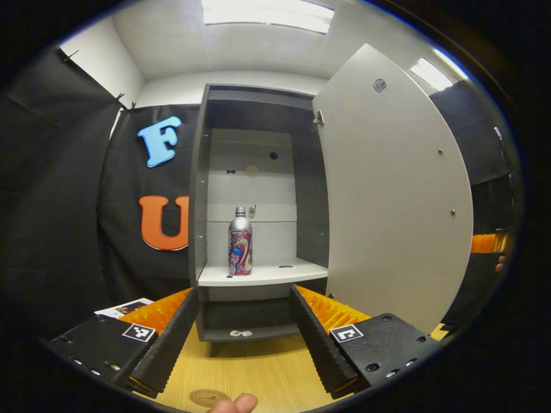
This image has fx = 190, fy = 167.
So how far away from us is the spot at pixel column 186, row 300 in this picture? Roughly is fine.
4 in.
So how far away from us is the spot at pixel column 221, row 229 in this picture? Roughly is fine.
24 in.
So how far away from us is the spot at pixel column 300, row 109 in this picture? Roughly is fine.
20 in.
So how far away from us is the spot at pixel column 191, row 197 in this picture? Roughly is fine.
14 in.
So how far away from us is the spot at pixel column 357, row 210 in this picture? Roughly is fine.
14 in.
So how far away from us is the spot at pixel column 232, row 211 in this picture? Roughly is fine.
25 in.
